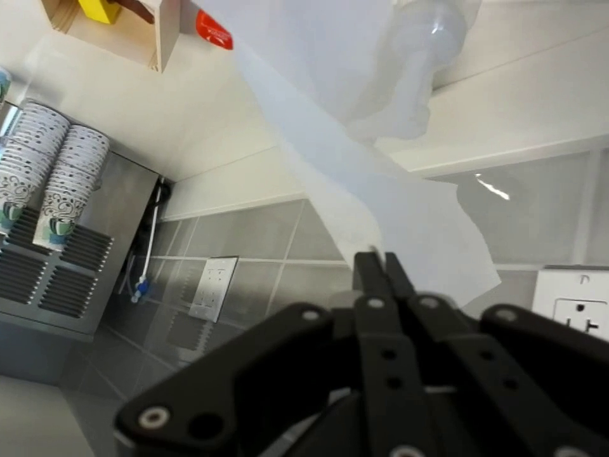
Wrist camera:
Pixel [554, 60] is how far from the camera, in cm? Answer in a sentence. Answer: Pixel [554, 60] has a depth from the camera of 45.0 centimeters.
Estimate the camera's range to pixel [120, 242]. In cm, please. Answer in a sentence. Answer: Pixel [120, 242] is at a depth of 116.4 centimeters.
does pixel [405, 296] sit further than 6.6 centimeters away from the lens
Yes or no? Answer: yes
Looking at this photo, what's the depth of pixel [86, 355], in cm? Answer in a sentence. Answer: Pixel [86, 355] lies at roughly 133.7 centimeters from the camera.
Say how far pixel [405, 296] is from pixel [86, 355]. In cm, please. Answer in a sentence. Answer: The distance of pixel [405, 296] from pixel [86, 355] is about 141.7 centimeters.
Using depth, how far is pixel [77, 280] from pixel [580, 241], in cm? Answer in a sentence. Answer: The distance of pixel [77, 280] from pixel [580, 241] is about 105.0 centimeters.
